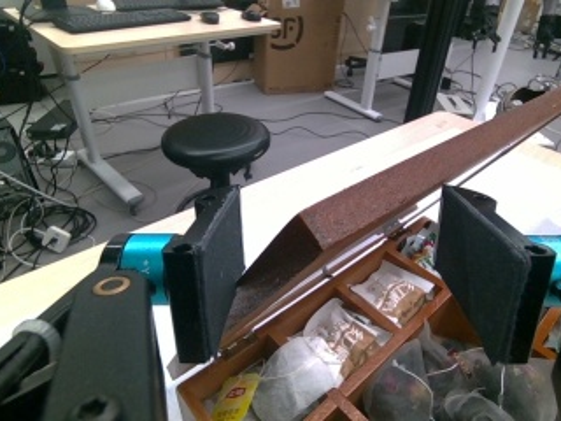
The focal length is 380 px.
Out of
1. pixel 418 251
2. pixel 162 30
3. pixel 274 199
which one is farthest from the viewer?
pixel 162 30

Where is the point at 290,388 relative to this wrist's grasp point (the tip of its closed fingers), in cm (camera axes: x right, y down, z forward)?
(-1.2, 9.4, 10.5)

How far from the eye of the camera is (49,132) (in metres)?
1.944

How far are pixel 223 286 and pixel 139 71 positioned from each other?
1.833 meters

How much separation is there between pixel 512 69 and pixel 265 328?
378.7cm

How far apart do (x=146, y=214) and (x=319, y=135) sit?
1055 mm

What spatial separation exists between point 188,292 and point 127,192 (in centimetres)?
152.4

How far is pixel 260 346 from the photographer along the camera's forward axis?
244 mm

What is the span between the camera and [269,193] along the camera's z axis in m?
0.487

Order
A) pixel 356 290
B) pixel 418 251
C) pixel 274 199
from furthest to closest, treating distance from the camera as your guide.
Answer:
pixel 274 199, pixel 418 251, pixel 356 290

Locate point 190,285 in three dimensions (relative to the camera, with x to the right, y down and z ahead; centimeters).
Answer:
(-1.8, 1.5, 7.8)

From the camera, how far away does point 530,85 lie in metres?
2.852

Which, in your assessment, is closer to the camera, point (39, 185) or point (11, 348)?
point (11, 348)

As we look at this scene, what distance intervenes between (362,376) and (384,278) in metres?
0.090

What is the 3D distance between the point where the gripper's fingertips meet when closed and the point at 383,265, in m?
0.209

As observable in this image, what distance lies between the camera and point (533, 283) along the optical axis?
0.069 meters

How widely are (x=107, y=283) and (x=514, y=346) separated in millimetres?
80

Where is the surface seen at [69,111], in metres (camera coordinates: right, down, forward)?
(-1.130, -0.532, 2.117)

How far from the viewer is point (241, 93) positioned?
2.603 meters

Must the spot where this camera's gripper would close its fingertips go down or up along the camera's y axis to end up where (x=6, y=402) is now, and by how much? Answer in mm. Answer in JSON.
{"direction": "down", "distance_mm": 22}

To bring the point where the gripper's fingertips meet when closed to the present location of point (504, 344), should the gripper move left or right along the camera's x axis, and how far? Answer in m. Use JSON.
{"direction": "right", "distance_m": 0.028}

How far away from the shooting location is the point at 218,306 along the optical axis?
3.47 inches

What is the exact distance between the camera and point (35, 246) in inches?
52.48

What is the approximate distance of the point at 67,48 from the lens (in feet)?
3.507

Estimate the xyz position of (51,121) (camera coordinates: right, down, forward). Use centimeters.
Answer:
(-116.7, -45.4, 202.5)

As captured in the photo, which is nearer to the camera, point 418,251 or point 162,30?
point 418,251

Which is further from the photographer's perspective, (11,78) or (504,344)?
(11,78)
